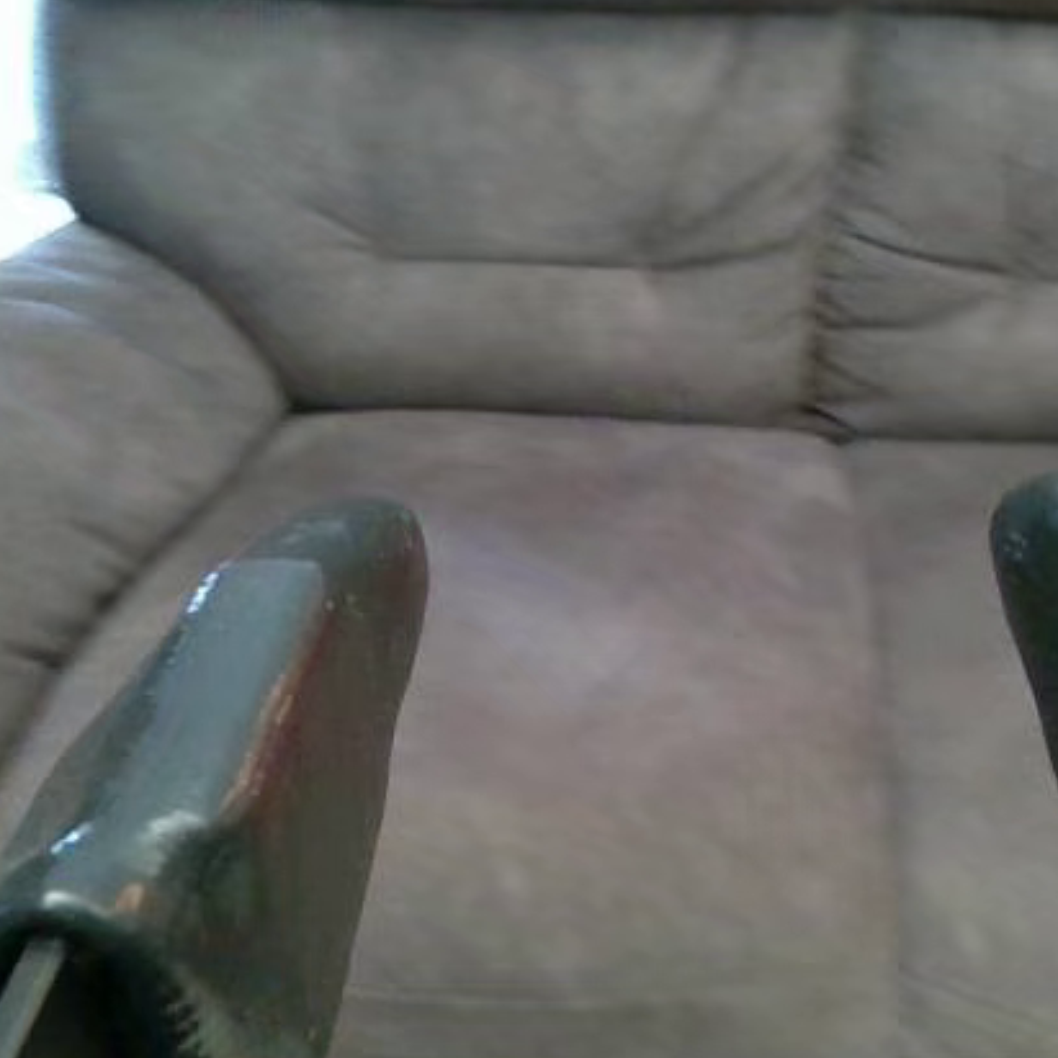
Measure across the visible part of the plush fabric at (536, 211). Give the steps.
Real size ~ 62.1 cm
Opposite edges: (66, 193), (818, 222)
Apparent size = sqrt((818 - 66)**2 + (222 - 193)**2) = 753 px
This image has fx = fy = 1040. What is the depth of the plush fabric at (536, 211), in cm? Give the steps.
Distance = focal length * real size / apparent size = 1040 * 62.1 / 753 = 85.8 cm
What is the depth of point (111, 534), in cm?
65.8
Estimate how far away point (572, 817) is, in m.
0.527
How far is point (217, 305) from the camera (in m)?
0.856
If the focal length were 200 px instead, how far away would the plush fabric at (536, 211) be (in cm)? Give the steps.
Distance = focal length * real size / apparent size = 200 * 62.1 / 753 = 16.5 cm
